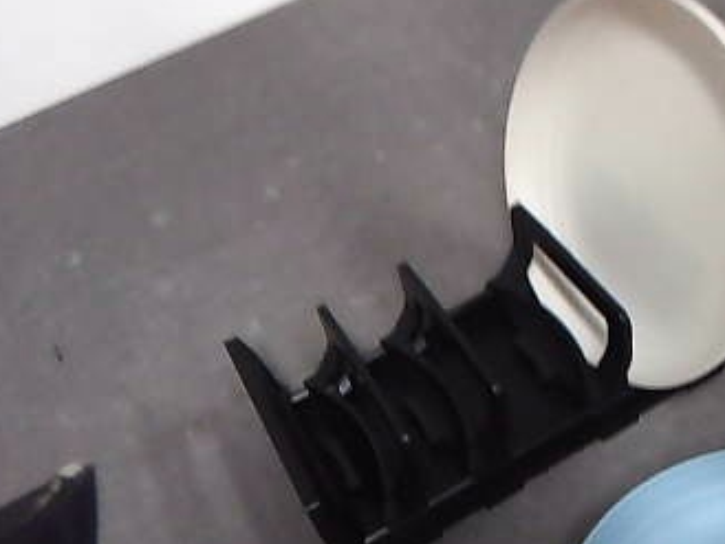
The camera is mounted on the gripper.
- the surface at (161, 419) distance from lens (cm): 59.6
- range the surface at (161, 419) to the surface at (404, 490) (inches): 6.9
